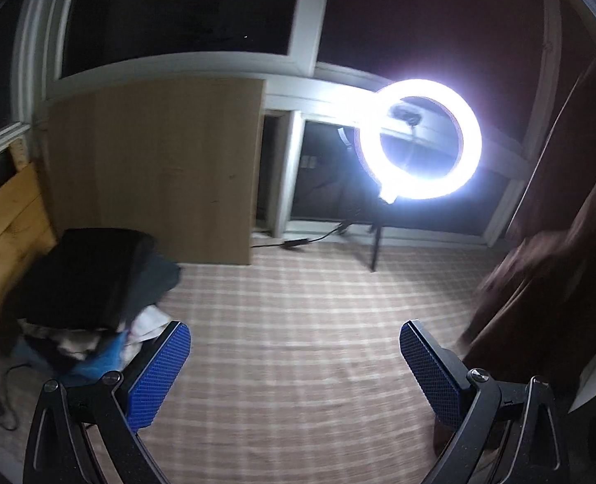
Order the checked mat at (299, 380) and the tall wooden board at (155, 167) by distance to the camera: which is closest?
The checked mat
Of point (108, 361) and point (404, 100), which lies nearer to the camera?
Point (108, 361)
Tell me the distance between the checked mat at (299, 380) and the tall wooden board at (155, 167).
0.493 m
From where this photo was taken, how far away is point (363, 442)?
0.297 m
